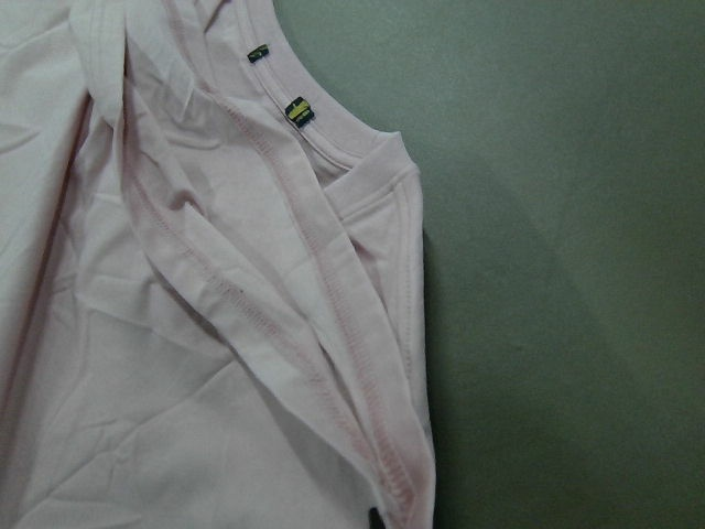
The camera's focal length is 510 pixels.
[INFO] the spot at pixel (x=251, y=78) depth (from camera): 0.283m.
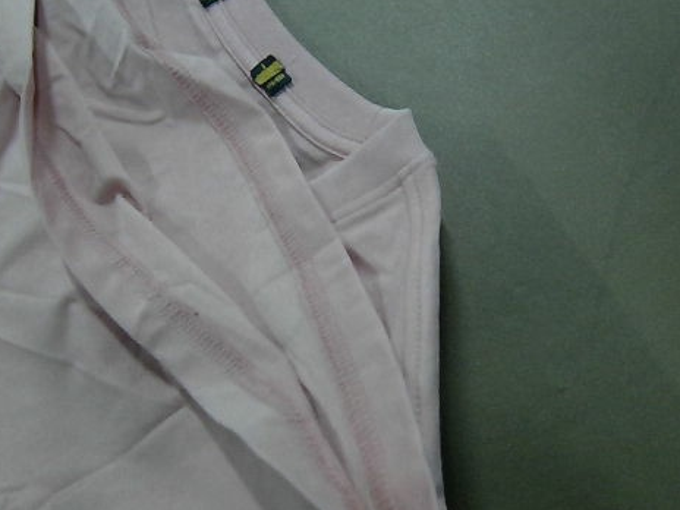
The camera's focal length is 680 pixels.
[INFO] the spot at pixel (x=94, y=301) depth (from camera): 0.256m.
